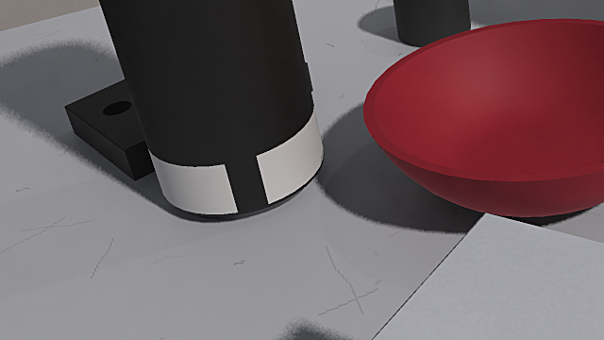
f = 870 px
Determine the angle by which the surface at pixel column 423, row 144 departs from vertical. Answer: 46°
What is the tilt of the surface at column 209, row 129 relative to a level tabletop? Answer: 90°
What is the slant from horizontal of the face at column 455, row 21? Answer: 90°
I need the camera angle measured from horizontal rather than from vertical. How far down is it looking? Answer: 31°
